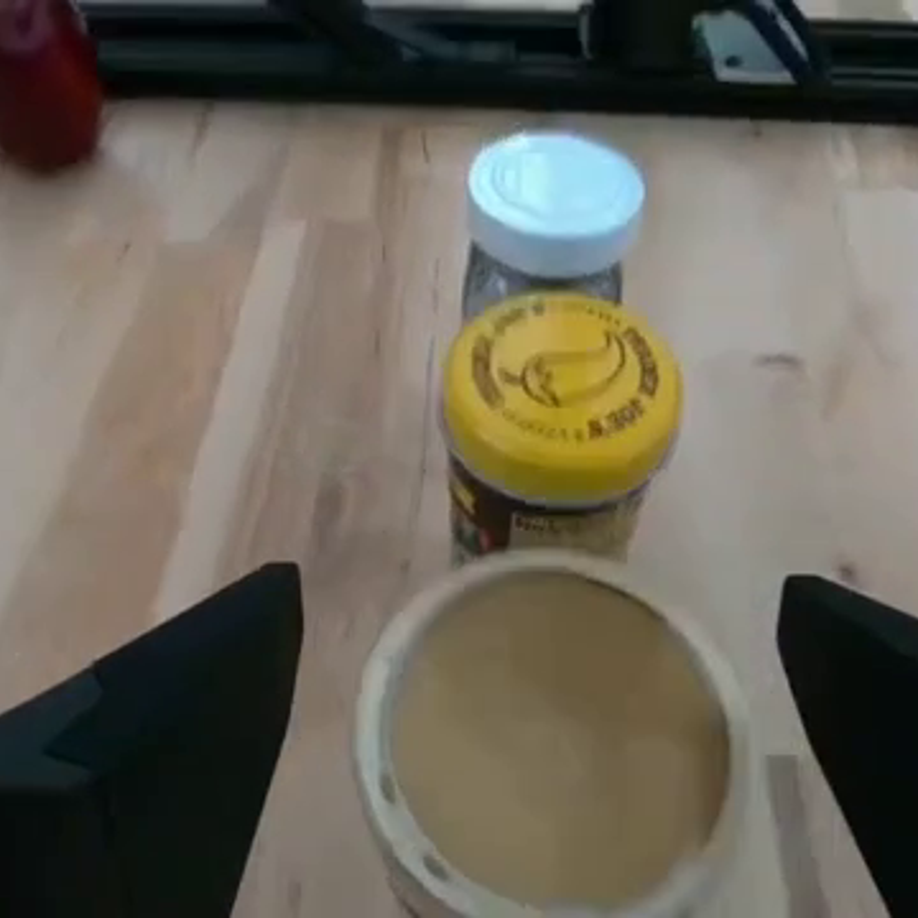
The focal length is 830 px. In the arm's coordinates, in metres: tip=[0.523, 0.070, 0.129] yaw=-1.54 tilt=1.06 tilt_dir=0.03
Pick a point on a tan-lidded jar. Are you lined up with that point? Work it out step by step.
Tan-lidded jar: pixel (546, 710)
Where the gripper would land if it went straight down: (534, 709)
Error right in the picture ≈ 0.002 m
Error up in the picture ≈ 0.001 m
Picture right, in the arm's axes = (cos(yaw), sin(yaw)) = (cos(-1.54), sin(-1.54)) = (0.031, -1.000)
Picture up, in the arm's axes = (-sin(yaw), cos(yaw)) = (1.000, 0.031)
Move = error right × picture right + error up × picture up = 0.002 × (0.031, -1.000) + 0.001 × (1.000, 0.031) = (0.001, -0.002) m
Goal = tip + move = (0.523, 0.070) + (0.001, -0.002) = (0.524, 0.068) m
Distance to move = √(0.001² + (-0.002)²) = 0.002 m
Lined up (within 0.02 m)? 0.002 < 0.02, so yes
